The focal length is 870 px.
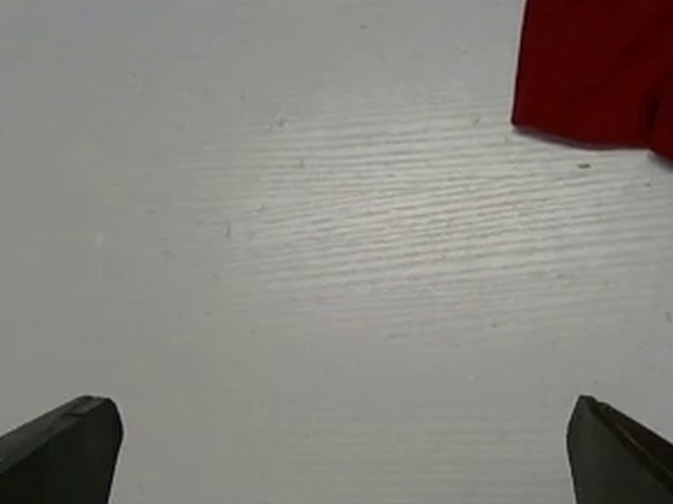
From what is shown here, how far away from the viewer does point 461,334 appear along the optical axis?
1.240 feet

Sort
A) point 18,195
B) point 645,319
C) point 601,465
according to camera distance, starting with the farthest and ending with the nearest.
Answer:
point 18,195, point 645,319, point 601,465

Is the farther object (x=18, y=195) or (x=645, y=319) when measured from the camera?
(x=18, y=195)

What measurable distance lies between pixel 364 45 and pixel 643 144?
0.132 meters

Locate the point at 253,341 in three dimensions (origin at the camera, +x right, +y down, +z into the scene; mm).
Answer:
(-38, 42, 403)

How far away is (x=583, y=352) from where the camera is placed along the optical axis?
1.191 ft

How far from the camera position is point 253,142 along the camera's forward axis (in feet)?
1.357

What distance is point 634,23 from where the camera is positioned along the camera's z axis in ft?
1.222

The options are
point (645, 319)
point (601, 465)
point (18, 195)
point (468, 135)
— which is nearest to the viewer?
point (601, 465)

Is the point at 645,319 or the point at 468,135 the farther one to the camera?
the point at 468,135

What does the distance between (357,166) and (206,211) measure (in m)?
0.075

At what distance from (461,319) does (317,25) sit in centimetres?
15.2

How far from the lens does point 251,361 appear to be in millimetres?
402

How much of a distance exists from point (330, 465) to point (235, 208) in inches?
5.00

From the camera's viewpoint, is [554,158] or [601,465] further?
[554,158]

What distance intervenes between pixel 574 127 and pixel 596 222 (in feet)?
0.138

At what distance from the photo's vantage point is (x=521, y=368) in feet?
1.211

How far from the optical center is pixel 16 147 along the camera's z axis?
44.8 centimetres

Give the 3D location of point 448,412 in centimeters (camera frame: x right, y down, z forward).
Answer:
(4.9, 7.1, 37.5)

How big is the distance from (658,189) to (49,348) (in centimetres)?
29.5

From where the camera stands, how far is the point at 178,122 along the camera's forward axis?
42.5 cm

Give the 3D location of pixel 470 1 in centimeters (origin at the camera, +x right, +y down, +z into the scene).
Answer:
(6.0, -11.1, 39.4)

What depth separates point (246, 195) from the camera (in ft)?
1.350
